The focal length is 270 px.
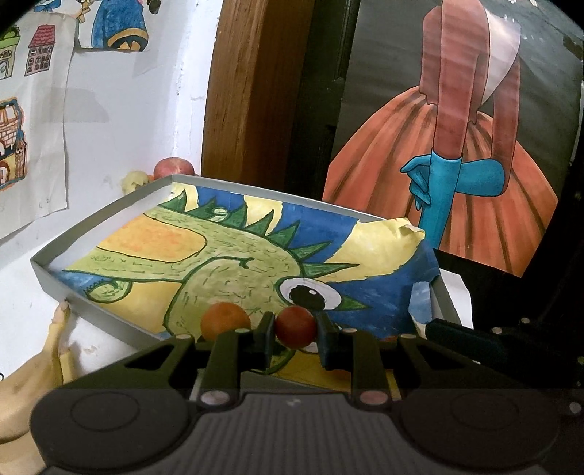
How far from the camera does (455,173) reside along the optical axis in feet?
1.633

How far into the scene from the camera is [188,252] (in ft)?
0.853

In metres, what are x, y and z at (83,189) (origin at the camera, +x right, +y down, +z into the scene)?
(-0.288, -0.088, 0.278)

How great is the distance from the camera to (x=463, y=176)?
49.5cm

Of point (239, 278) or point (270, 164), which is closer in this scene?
point (239, 278)

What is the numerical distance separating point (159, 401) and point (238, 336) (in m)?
0.048

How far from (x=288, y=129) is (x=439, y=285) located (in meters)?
0.459

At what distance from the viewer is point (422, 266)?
0.841 feet

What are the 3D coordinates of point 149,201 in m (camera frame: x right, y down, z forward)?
(-0.194, -0.070, 0.321)

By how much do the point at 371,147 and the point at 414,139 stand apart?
9.7cm

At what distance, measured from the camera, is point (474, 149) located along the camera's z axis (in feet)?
1.507

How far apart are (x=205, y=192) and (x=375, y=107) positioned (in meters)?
0.390

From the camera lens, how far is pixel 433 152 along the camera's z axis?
1.623 ft

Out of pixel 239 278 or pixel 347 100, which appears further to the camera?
pixel 347 100

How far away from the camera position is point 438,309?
0.669ft

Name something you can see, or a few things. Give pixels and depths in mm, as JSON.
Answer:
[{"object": "pale yellow fruit", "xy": [135, 180], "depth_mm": 322}, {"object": "small round red tomato", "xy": [295, 326], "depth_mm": 140}, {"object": "red apple", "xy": [174, 168], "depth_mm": 362}]

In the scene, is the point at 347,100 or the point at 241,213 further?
the point at 347,100

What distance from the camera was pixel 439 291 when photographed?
0.217 metres
